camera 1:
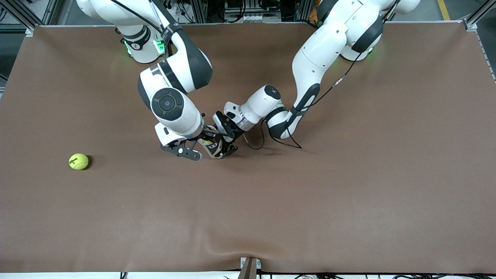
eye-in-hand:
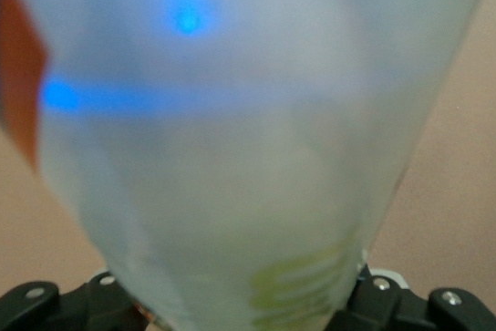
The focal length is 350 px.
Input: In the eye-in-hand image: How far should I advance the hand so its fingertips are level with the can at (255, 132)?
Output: 0.020 m ahead.
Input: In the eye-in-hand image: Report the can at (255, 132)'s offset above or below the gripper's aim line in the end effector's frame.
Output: Nudge it 0.057 m up.
